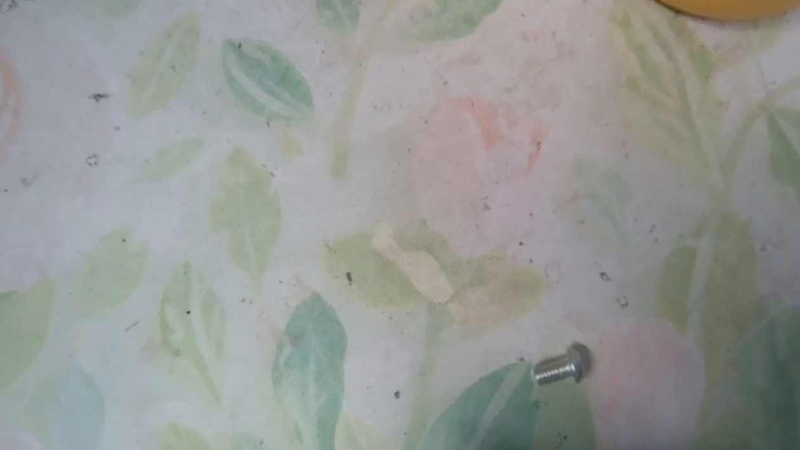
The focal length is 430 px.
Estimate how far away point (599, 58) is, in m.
0.132
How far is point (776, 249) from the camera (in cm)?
12.3
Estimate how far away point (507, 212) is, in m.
0.130
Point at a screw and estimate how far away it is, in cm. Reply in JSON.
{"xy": [566, 365], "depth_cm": 12.5}
